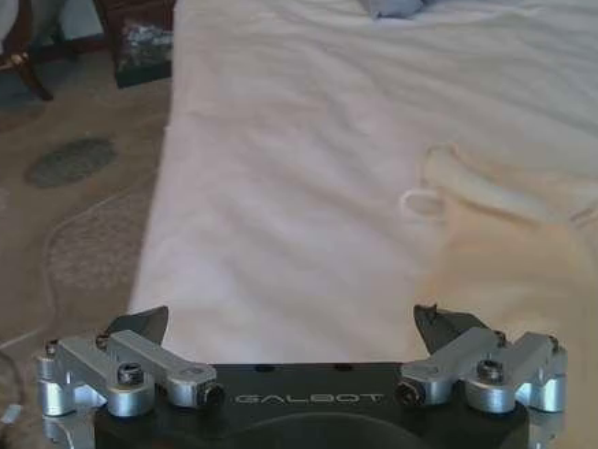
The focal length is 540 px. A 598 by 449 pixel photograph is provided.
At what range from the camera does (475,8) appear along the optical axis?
31.44 inches

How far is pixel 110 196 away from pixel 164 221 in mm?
1377

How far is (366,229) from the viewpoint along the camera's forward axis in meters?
0.42

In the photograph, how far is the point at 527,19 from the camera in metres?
0.73

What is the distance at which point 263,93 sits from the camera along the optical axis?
0.65m

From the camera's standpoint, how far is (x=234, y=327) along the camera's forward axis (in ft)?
1.16

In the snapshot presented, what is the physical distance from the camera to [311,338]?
0.34 m

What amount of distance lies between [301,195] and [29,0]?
8.047 ft

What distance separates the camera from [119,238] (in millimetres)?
1546

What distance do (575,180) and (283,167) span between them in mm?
238

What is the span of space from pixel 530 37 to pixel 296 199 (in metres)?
0.41

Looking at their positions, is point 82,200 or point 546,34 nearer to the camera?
point 546,34

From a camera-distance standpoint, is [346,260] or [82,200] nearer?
[346,260]

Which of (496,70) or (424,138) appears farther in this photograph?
(496,70)

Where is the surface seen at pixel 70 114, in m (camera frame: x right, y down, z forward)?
(-1.055, -0.508, 2.403)

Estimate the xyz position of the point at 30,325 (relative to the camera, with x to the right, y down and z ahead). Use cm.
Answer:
(-66.4, 25.0, 130.8)

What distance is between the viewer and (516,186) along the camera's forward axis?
1.325ft

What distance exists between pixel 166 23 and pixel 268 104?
2.35 meters

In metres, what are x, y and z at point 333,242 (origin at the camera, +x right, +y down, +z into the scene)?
(0.025, 0.014, 0.414)

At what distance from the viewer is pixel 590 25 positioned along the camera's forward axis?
2.226 feet

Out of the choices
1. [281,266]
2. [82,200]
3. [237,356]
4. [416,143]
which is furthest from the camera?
[82,200]

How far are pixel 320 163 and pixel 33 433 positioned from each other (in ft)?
2.96

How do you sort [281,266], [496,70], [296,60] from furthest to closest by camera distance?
[296,60] → [496,70] → [281,266]
